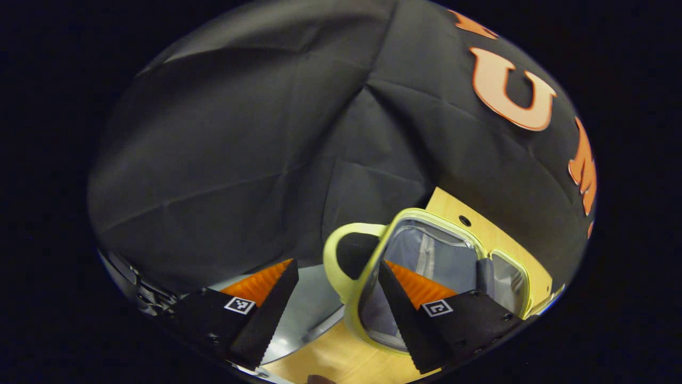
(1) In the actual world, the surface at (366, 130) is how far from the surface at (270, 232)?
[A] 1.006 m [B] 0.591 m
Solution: B
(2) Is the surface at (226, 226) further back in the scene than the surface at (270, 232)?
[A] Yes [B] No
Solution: B
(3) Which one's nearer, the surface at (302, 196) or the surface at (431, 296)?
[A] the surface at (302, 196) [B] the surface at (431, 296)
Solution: B
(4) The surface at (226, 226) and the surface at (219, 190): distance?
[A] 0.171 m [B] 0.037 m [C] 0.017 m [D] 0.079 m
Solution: A
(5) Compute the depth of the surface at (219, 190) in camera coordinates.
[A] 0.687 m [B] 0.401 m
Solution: B
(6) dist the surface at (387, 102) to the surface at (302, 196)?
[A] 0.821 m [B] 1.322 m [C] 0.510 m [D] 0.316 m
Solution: C
